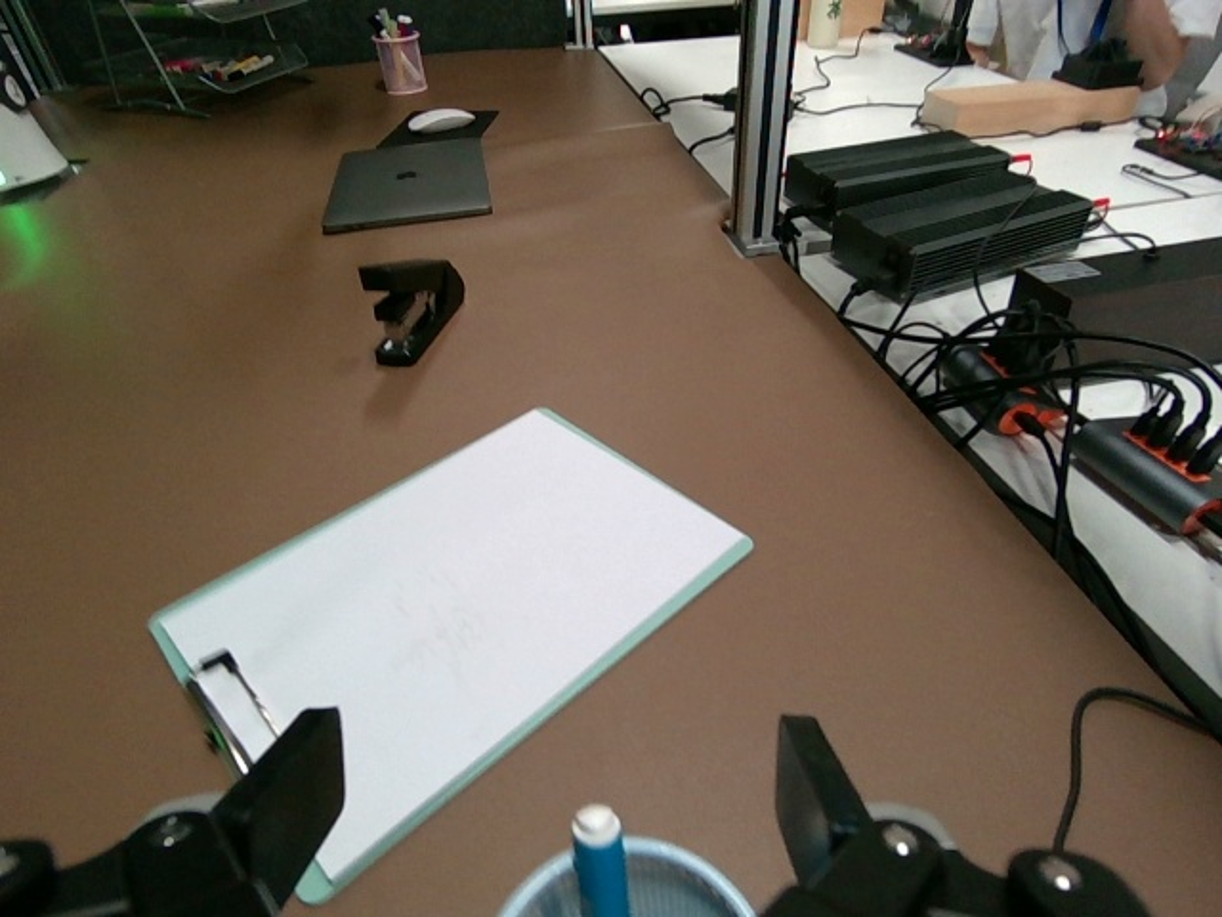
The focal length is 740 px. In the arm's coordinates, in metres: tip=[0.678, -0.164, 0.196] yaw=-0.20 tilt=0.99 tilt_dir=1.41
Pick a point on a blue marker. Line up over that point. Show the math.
Blue marker: pixel (598, 860)
Going straight down, the gripper lands at: (597, 891)
Offset right in the image ≈ 0.001 m
Offset up in the image ≈ 0.006 m
Image right, in the arm's axes = (cos(yaw), sin(yaw)) = (cos(-0.20), sin(-0.20)) = (0.980, -0.199)
Image up, in the arm's axes = (-sin(yaw), cos(yaw)) = (0.199, 0.980)
Move = offset right × image right + offset up × image up = 0.001 × (0.980, -0.199) + 0.006 × (0.199, 0.980) = (0.002, 0.006) m
Goal = tip + move = (0.678, -0.164) + (0.002, 0.006) = (0.680, -0.158) m
Distance to move = √(0.002² + 0.006²) = 0.006 m
Lined up to begin with (within 0.02 m)? 0.006 < 0.02, so yes
